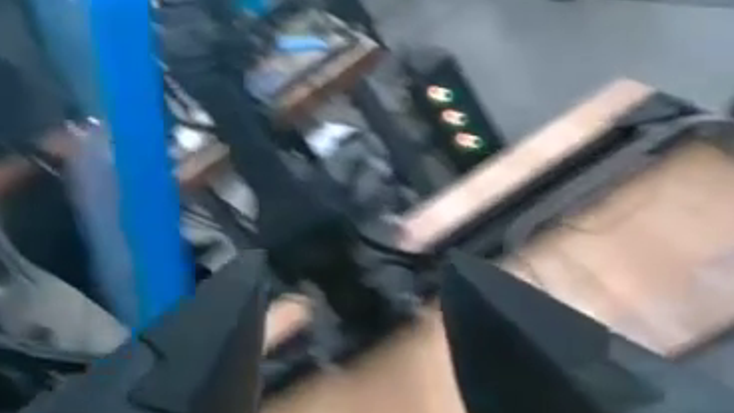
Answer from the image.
Query: What's the z-distance of the point at 715,38 from the camera, in m?
Result: About 2.70 metres
Query: What's the z-distance of the point at 569,72 from the camera, in m?
Result: About 3.19 metres
Query: What's the z-distance of the point at 497,238 from the camera, in m?
Result: About 0.67 metres
Query: What's the z-distance of the point at 533,114 from the camera, in m?
Result: About 3.04 metres
Query: What's the z-distance of the point at 683,52 from the camera, in m?
Result: About 2.76 metres
Query: What's the z-distance of the point at 298,372 from the camera, in m?
Result: About 0.68 metres
Query: Camera distance of the point at 609,42, in m?
Result: About 3.21 metres
Query: how far apart the point at 298,372 and the point at 569,72
Give it in m.
Result: About 2.85 metres
